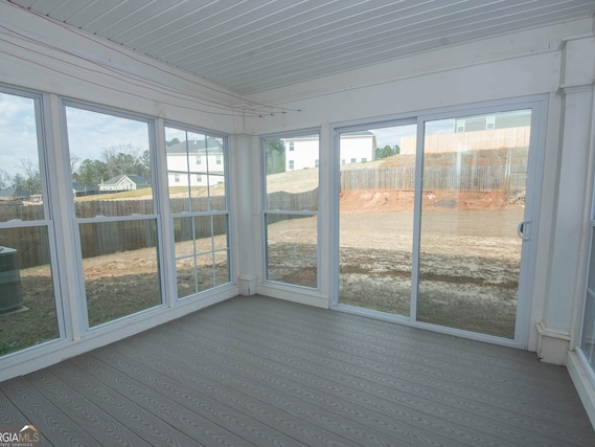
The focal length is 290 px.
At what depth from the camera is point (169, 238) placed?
11.0 feet

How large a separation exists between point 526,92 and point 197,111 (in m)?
3.41

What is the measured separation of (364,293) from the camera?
369 cm

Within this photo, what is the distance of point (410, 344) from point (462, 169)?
1.80 metres

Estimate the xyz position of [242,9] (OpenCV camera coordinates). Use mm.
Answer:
(-418, -1625, 2220)

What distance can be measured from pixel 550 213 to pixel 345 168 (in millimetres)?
2027

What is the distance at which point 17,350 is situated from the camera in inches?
95.6

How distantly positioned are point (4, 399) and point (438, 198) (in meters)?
3.92

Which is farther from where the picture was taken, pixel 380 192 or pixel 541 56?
pixel 380 192

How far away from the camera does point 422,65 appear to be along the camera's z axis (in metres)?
2.87

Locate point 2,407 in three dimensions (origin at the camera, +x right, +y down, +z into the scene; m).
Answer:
(-1.99, 1.24, 2.03)

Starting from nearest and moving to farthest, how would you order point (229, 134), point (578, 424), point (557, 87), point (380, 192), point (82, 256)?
1. point (578, 424)
2. point (557, 87)
3. point (82, 256)
4. point (380, 192)
5. point (229, 134)

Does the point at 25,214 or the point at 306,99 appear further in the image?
the point at 306,99

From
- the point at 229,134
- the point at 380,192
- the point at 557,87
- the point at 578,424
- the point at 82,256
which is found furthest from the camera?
the point at 229,134

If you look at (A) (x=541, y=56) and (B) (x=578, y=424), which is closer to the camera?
(B) (x=578, y=424)

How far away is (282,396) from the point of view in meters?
2.09

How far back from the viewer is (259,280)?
4290 millimetres

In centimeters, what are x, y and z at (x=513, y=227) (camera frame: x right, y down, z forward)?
(205, 4, 265)

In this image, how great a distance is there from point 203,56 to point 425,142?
244 centimetres

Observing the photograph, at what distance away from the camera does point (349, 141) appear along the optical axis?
3468 millimetres

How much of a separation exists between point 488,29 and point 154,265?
4.01 m

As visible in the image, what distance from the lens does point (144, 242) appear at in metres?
3.23

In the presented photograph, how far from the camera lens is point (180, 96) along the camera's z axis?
3377 millimetres
